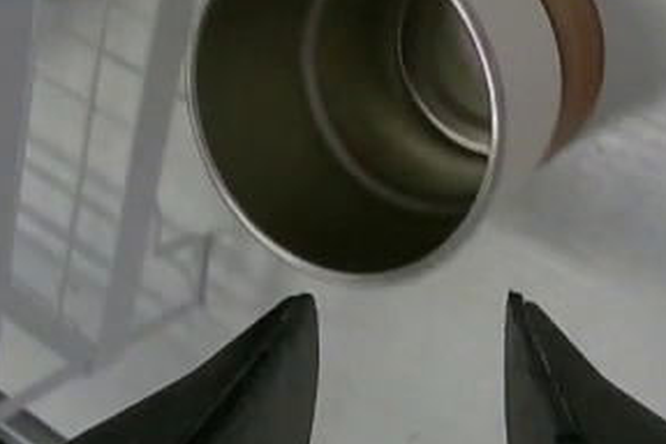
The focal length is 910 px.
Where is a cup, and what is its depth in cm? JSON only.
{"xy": [387, 72], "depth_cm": 26.1}
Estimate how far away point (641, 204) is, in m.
0.250
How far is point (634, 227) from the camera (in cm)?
25.4
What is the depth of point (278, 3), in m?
0.213
